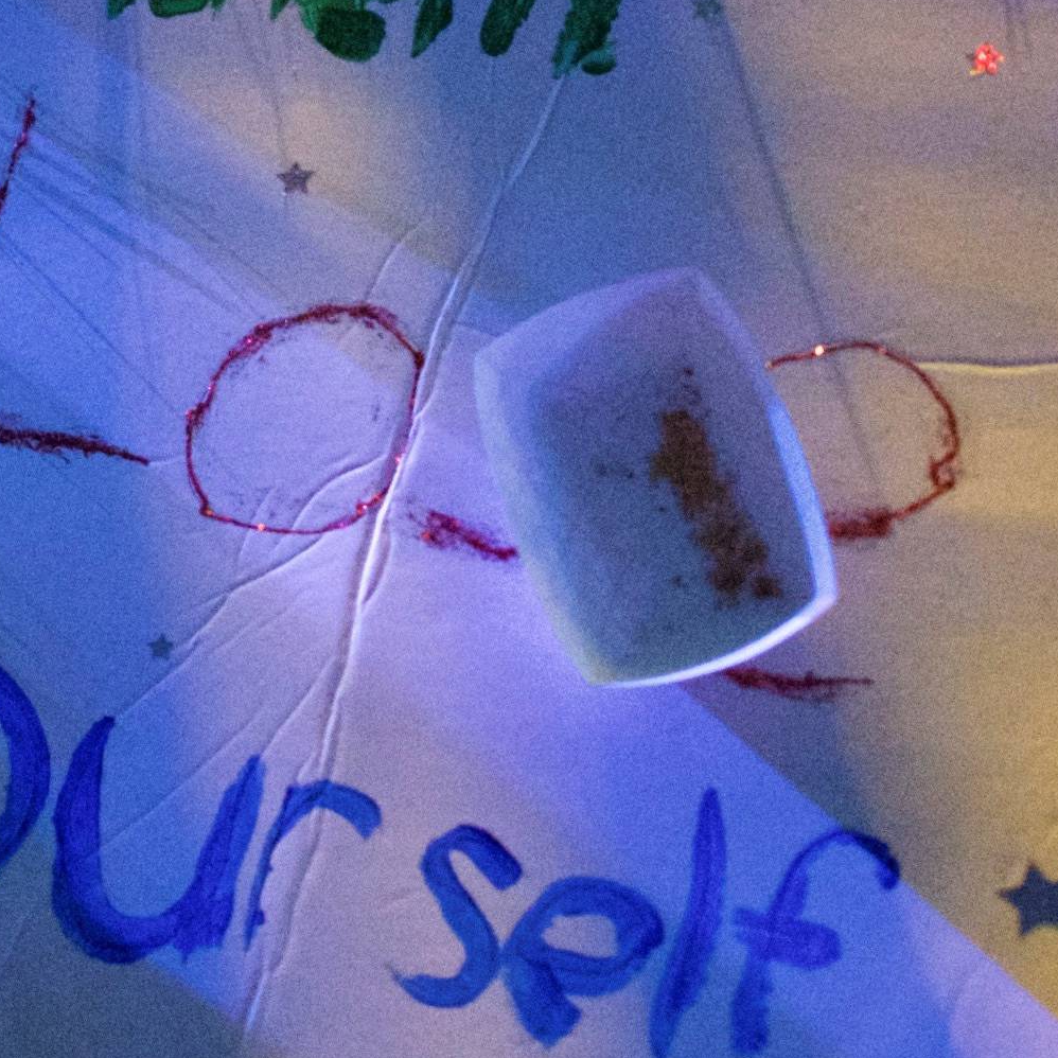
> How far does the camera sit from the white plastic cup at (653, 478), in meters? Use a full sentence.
From the lens, the white plastic cup at (653, 478) is about 0.662 m away.
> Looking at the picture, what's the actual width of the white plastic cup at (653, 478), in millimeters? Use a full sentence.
The white plastic cup at (653, 478) has a width of 90 mm.
